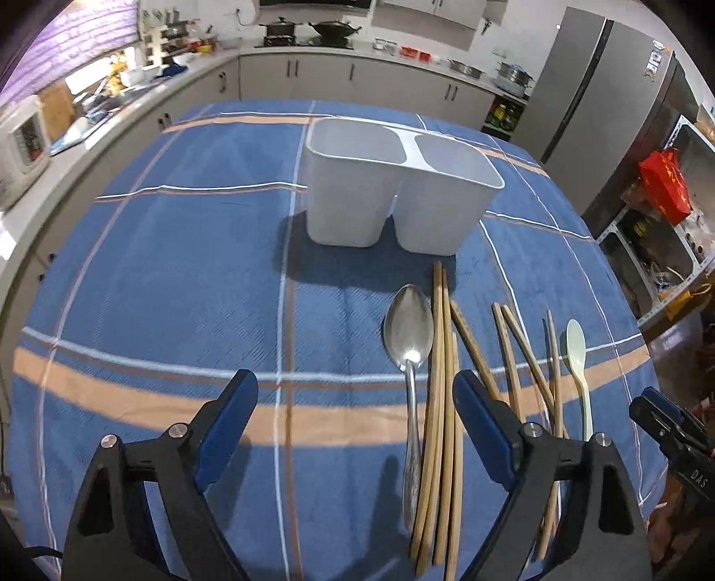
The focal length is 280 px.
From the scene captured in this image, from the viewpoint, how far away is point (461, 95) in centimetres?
160.3

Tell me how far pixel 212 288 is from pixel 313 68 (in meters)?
2.011

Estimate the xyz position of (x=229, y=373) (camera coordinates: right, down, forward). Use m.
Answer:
(-0.084, 0.050, 0.163)

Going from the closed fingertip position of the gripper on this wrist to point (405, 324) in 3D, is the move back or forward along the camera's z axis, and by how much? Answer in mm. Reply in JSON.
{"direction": "forward", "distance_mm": 60}

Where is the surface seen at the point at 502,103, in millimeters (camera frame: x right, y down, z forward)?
(1253, -1663, 1658)

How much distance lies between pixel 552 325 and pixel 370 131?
253 millimetres

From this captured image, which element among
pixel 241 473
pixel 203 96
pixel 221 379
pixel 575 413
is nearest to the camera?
pixel 241 473

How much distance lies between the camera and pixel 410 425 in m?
0.165

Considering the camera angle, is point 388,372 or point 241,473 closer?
point 241,473

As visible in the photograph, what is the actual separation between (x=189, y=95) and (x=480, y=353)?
55.66 inches

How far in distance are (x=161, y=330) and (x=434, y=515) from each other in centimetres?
23.0

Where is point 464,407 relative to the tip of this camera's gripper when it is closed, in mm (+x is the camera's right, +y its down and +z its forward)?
(42, 8, -35)

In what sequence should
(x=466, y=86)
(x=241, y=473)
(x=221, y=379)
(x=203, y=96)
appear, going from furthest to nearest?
(x=466, y=86) → (x=203, y=96) → (x=221, y=379) → (x=241, y=473)

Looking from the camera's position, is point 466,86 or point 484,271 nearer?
point 484,271

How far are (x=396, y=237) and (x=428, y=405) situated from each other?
15.4cm

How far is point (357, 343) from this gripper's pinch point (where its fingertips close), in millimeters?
61

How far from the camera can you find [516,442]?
0.062 m

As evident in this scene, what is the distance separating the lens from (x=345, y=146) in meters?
0.207

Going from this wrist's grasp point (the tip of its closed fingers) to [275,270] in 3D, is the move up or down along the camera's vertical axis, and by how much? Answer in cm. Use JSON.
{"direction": "up", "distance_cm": 5.7}

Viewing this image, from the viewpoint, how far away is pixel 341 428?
0.519 ft

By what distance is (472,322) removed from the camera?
8.63 inches

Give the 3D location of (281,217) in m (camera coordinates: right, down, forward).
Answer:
(-0.070, -0.076, 0.245)

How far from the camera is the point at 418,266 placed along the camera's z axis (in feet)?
0.790

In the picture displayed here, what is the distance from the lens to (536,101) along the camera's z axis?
1.185 m

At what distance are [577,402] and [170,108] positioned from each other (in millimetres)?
1375

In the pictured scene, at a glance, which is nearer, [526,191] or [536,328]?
[536,328]

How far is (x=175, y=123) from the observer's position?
1.157 ft
